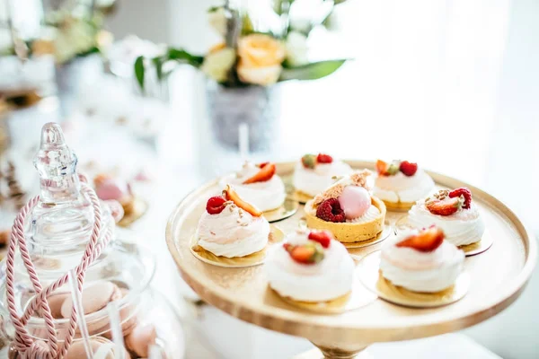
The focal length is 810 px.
Q: What's the distance to the tart shell at (x=349, y=227) from the camera position?
A: 30.2 inches
Q: Kindly provide the distance between the flower vase at (x=242, y=112) and the tart shell at (x=349, y=227).
A: 18.3 inches
Q: Determine whether the green leaf at (x=311, y=70) is positioned at a distance of less than 55 inches from the camera.
A: Yes
Q: How far is it from the swirl of white cream at (x=310, y=274) over to the green leaf at (x=311, y=70)?
A: 19.4 inches
